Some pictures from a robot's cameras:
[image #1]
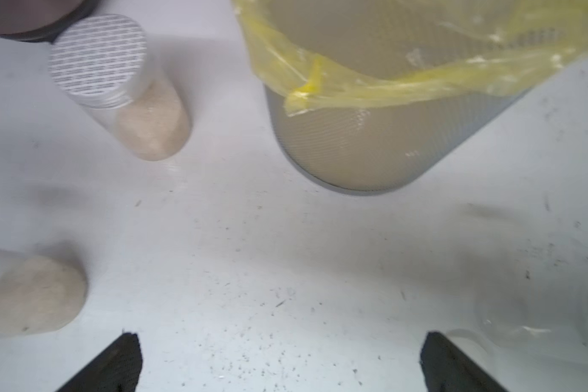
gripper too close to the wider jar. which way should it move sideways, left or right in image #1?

Right

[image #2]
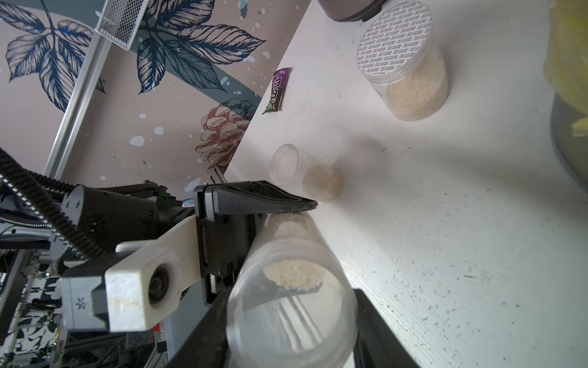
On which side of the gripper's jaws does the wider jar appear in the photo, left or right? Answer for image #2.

Right

